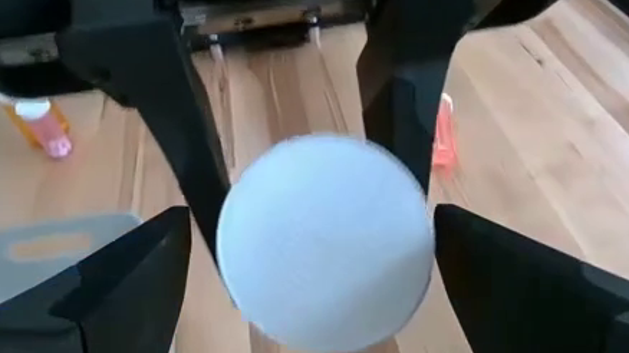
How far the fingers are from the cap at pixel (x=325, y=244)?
0.5 inches
